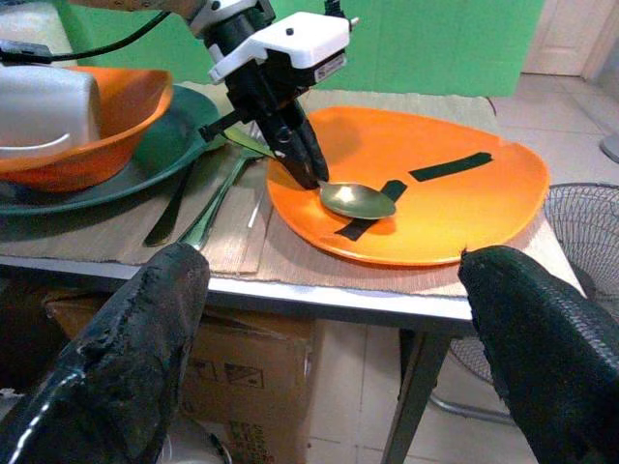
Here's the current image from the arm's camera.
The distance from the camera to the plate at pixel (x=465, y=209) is 11.6 in.
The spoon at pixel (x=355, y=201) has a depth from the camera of 11.6 in.
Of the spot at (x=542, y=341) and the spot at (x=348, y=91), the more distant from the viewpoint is the spot at (x=348, y=91).
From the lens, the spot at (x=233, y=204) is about 12.3 in away.
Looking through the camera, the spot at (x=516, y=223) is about 10.6 in away.
